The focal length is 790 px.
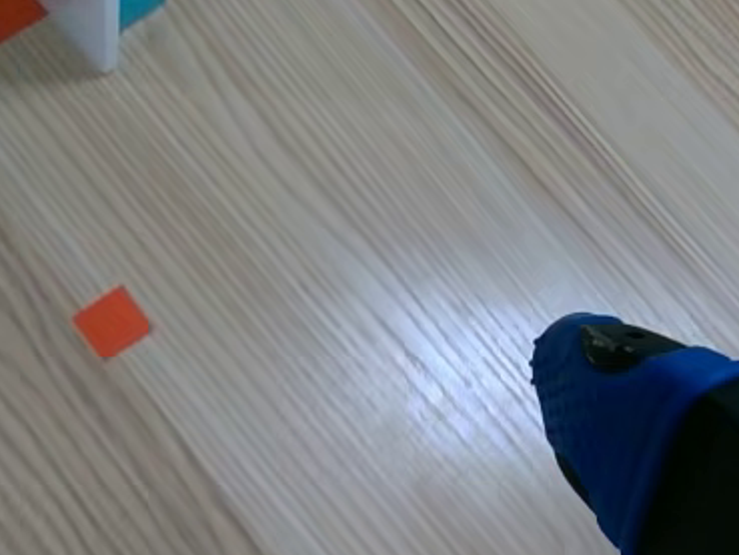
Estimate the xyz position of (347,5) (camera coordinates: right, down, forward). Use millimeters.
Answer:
(-9, -105, 308)

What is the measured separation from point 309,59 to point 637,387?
234mm

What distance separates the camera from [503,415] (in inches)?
10.97

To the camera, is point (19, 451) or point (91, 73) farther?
point (91, 73)

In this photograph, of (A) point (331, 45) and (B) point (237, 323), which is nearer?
(B) point (237, 323)

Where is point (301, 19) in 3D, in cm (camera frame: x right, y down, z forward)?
(-2.6, -9.8, 30.1)

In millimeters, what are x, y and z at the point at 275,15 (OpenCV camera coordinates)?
(-36, -99, 299)

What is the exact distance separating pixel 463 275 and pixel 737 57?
0.16 meters

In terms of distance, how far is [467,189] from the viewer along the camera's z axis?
299 millimetres

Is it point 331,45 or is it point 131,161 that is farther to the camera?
point 331,45

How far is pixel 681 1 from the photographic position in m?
0.35

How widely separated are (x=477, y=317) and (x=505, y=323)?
0.01 metres

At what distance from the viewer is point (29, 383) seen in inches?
9.48

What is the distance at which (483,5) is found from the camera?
1.062ft

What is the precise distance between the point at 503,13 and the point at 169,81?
137 mm

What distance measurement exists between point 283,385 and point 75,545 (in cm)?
8.4

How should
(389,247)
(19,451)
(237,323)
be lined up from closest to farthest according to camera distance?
(19,451)
(237,323)
(389,247)

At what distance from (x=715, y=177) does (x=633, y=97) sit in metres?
0.05

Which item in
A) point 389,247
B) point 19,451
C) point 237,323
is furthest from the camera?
point 389,247

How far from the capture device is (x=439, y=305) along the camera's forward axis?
284 mm

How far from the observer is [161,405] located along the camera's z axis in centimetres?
25.0

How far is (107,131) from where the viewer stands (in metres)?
0.27

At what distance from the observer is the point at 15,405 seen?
0.780 feet
